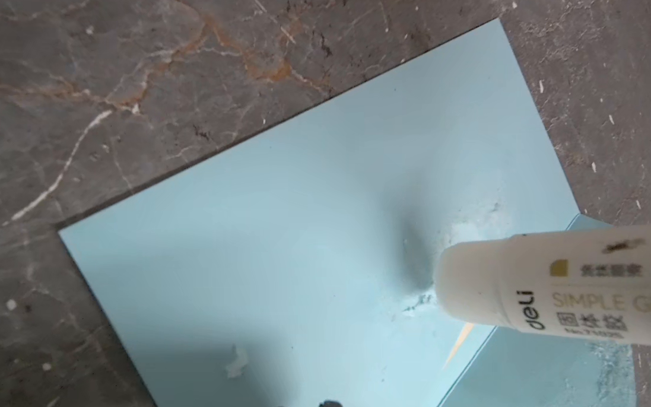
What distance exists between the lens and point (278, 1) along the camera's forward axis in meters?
0.136

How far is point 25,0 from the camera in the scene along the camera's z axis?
0.307 ft

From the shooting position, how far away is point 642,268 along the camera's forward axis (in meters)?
0.085

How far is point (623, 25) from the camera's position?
0.321 metres

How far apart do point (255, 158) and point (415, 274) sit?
7.2 centimetres

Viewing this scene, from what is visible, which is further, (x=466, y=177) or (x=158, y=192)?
(x=466, y=177)

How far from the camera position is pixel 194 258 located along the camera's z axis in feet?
0.345

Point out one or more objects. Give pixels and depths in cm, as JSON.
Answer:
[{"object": "letter", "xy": [457, 348], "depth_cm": 15.5}]

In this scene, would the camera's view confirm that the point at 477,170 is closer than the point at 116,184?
No

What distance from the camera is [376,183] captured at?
146 mm

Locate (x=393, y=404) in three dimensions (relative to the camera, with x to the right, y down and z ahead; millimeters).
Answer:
(23, 63, 134)

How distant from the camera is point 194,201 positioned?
107 mm

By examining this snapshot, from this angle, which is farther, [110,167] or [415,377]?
[415,377]

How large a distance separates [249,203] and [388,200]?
0.056m

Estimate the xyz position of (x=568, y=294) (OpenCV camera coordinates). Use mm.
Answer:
(56, 20, 95)

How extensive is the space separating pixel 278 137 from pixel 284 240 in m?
0.031

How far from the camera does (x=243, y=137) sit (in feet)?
0.394

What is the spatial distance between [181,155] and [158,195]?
0.52 inches
